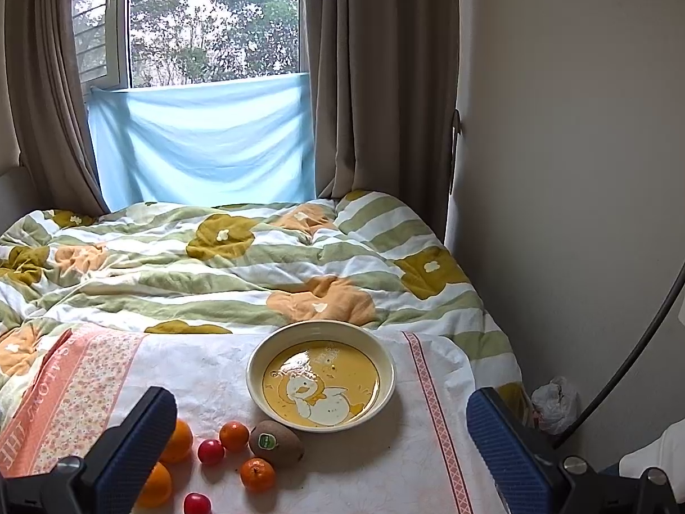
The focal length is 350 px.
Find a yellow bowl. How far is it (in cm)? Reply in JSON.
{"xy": [258, 365], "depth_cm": 47.3}
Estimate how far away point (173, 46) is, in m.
1.217
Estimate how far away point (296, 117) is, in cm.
145.7
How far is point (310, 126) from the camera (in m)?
1.464
